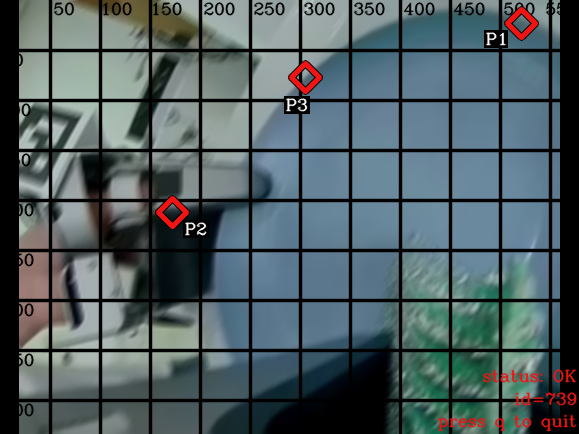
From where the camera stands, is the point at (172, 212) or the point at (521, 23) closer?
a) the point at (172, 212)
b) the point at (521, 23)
b
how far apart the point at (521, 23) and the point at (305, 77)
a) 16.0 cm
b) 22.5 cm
a
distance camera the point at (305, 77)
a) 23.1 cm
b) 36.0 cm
a
